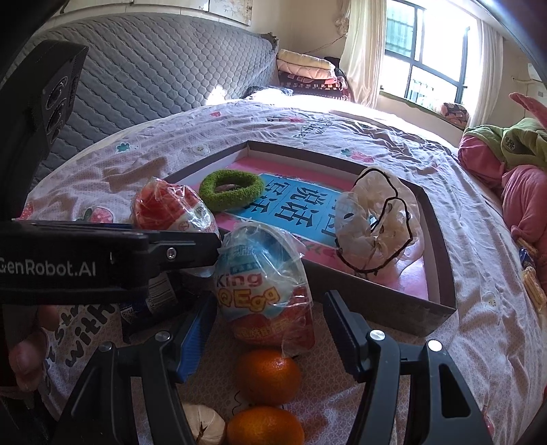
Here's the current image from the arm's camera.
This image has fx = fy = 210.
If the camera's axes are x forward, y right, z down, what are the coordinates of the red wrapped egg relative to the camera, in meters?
(0.110, -0.058, -0.018)

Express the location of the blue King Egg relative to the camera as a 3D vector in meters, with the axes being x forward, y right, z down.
(0.094, -0.004, 0.018)

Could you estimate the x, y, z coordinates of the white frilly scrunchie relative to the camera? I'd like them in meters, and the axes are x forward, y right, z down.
(0.167, 0.092, -0.012)

